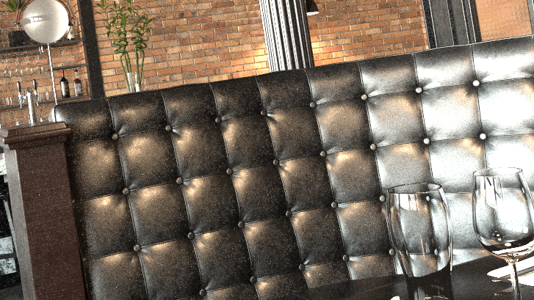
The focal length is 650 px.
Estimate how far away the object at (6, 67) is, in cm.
657.1
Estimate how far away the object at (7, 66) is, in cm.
641.6
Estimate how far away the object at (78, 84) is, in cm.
672.6
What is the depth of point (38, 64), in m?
6.63
